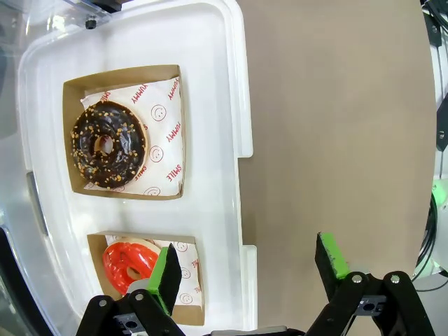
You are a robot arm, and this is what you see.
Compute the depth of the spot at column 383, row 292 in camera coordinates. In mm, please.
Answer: 86
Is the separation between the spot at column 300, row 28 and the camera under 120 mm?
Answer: no
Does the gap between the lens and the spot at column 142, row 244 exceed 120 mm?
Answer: yes
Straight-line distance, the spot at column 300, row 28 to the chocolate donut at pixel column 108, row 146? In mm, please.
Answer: 241
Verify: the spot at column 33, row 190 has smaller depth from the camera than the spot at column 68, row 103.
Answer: no
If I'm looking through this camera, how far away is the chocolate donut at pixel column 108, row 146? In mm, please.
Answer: 255
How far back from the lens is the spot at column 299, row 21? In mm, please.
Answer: 231
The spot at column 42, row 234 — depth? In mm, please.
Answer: 303
